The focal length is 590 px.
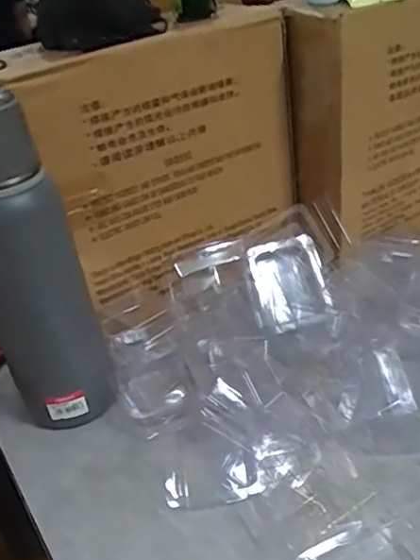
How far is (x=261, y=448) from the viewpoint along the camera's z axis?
0.48m

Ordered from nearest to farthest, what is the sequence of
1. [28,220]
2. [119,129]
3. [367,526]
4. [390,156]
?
[367,526]
[28,220]
[119,129]
[390,156]

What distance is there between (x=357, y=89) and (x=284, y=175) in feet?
0.40

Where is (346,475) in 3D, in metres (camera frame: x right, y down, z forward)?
(0.108, 0.155, 0.446)

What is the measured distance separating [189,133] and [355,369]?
0.28m

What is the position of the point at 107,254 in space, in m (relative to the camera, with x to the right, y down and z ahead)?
(-0.097, -0.022, 0.590)

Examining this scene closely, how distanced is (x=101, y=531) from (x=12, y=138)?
29.6cm

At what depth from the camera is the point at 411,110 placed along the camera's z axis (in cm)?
66.2

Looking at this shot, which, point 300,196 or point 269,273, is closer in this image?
point 269,273

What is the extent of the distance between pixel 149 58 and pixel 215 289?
0.709 feet

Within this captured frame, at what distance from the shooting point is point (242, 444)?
0.48 m

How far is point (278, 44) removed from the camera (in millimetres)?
610

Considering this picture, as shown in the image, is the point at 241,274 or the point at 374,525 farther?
the point at 241,274

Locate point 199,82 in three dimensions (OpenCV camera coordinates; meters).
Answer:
(-0.007, -0.180, 0.581)

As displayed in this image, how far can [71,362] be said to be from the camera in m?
0.53

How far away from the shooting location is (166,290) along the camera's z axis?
2.105 feet

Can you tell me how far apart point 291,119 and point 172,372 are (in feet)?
0.98

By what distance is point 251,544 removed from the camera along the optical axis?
0.40 metres

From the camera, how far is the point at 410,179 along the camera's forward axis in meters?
0.71

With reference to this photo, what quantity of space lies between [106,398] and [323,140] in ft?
1.16

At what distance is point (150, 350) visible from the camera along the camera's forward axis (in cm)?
55.7

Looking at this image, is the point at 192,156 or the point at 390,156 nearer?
the point at 192,156

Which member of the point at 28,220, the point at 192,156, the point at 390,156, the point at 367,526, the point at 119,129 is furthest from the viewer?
the point at 390,156
